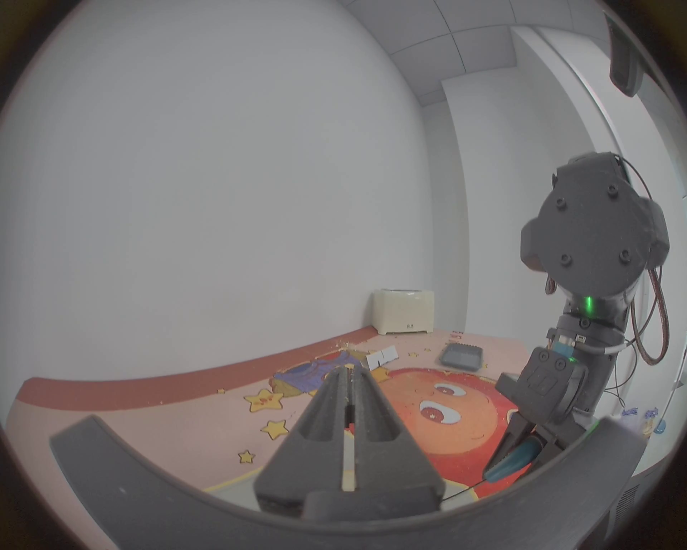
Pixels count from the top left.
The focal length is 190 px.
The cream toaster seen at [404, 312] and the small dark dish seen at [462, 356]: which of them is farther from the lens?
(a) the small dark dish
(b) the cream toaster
b
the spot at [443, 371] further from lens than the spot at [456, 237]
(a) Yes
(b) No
b
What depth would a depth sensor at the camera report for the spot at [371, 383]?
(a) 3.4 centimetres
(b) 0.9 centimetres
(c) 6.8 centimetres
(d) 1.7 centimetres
c
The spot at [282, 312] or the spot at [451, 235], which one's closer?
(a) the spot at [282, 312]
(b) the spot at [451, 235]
a
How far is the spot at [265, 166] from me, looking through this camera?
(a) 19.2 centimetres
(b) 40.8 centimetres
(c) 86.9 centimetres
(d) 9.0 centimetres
b
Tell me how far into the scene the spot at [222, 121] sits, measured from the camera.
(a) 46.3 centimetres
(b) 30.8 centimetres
b
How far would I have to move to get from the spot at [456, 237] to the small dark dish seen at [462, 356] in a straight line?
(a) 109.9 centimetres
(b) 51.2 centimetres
a
